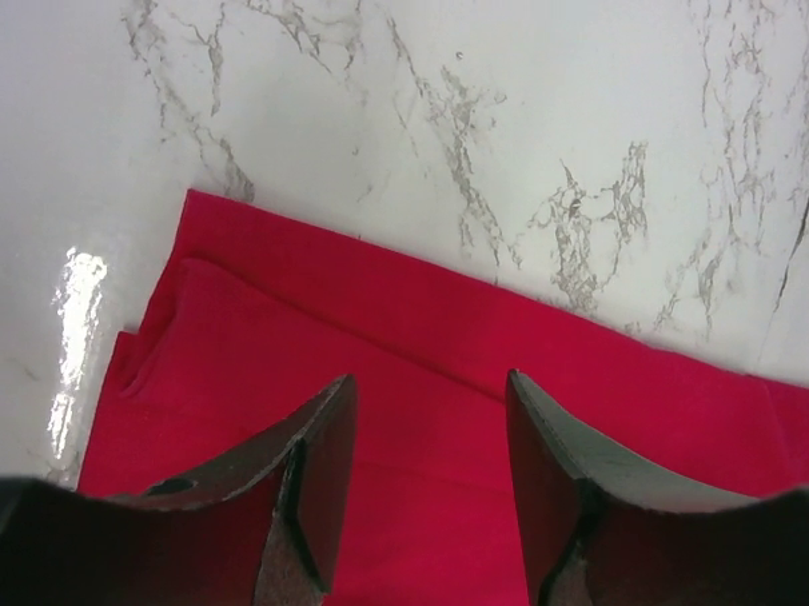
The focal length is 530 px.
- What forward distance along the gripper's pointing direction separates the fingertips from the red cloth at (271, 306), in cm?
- Close to 5.1 centimetres.
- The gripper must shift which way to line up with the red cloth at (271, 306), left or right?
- Left, as far as I can tell.
